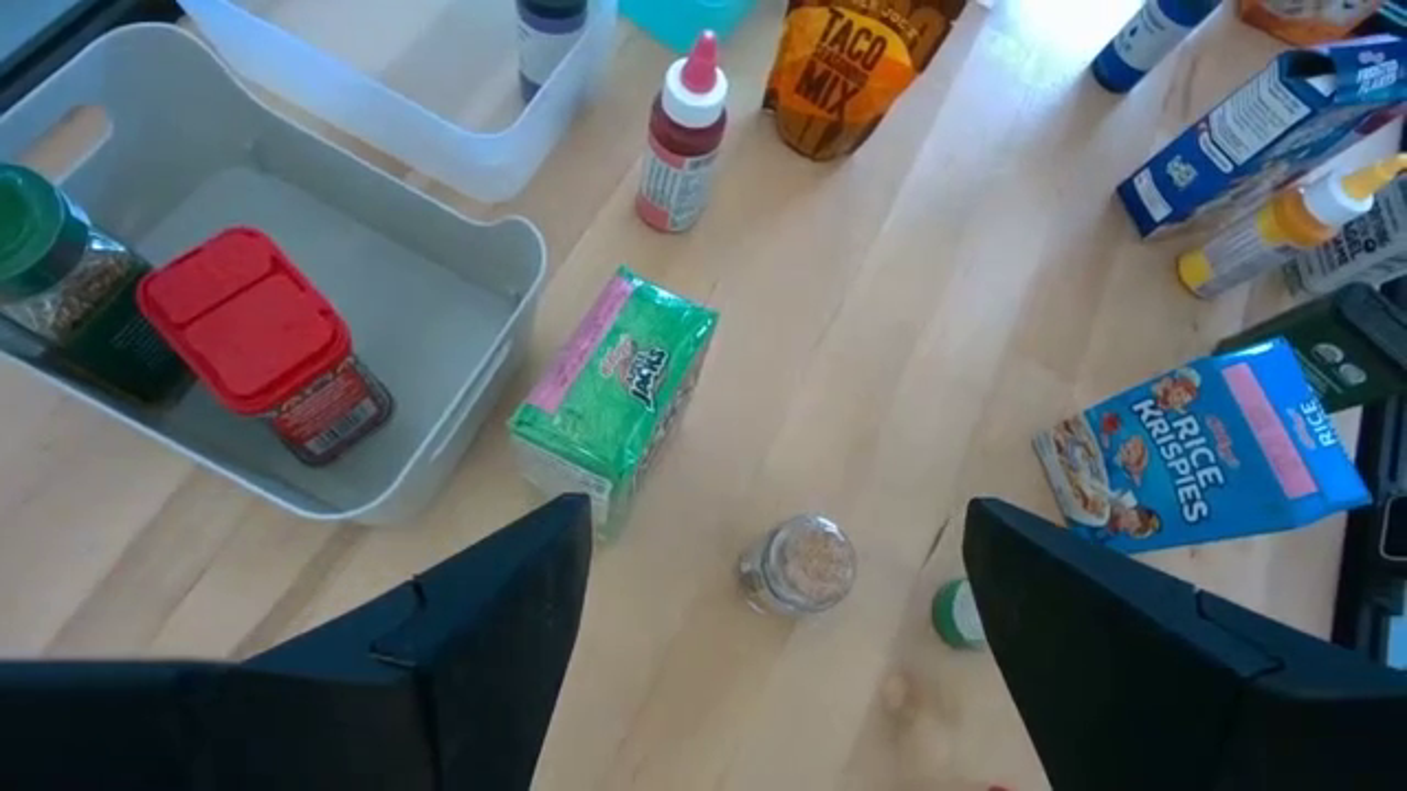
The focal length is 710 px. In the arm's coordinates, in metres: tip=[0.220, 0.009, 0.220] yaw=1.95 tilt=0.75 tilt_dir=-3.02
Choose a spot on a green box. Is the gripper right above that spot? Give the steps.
Green box: at (621, 394)
Going straight down, the gripper lands at: (617, 624)
Offset right in the picture ≈ -0.015 m
Offset up in the picture ≈ 0.061 m
Picture right, in the arm's axes = (cos(yaw), sin(yaw)) = (cos(1.95), sin(1.95)) = (-0.370, 0.929)
Picture up, in the arm's axes = (-sin(yaw), cos(yaw)) = (-0.929, -0.370)
Move = offset right × picture right + offset up × picture up = -0.015 × (-0.370, 0.929) + 0.061 × (-0.929, -0.370) = (-0.051, -0.037) m
New position = tip + move = (0.220, 0.009) + (-0.051, -0.037) = (0.169, -0.028) m
Length of the move = √((-0.051)² + (-0.037)²) = 0.063 m
Lined up (within 0.02 m)? 0.063 ≥ 0.02, so no
